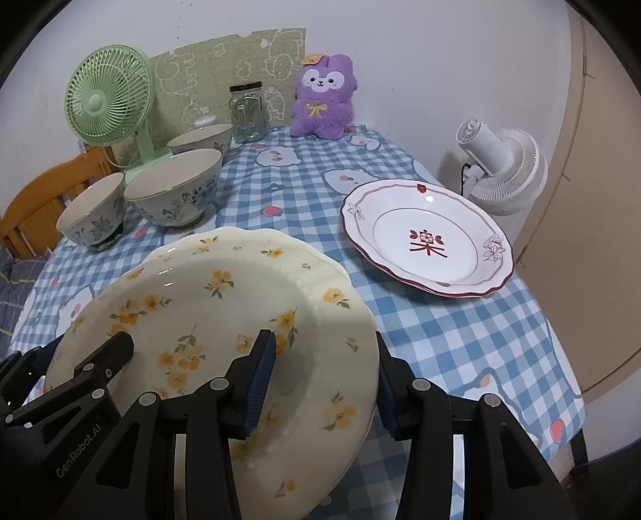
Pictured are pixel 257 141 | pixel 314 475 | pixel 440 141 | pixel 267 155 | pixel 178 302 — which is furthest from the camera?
pixel 440 141

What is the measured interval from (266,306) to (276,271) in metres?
0.02

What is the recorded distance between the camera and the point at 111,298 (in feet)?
0.44

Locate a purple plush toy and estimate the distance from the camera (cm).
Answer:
(322,98), 40.9 cm

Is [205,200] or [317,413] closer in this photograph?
[317,413]

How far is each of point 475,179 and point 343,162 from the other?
1.412ft

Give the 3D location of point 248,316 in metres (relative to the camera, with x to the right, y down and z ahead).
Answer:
(-0.044, 0.027, 0.151)

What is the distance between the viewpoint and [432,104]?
0.52 metres

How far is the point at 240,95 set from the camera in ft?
1.28

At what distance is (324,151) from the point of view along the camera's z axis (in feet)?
1.35

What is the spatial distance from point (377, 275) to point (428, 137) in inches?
25.16

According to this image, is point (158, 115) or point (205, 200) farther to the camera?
point (158, 115)

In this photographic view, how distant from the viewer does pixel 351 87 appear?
0.41 metres

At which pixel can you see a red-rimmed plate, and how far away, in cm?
(426,239), 23.4 cm

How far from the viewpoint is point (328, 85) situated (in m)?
0.40

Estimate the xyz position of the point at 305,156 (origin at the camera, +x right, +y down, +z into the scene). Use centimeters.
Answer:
(-2.2, -20.8, 39.7)

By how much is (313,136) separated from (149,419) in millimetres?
545

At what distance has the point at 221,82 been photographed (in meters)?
0.42

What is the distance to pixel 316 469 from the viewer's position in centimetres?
6.2
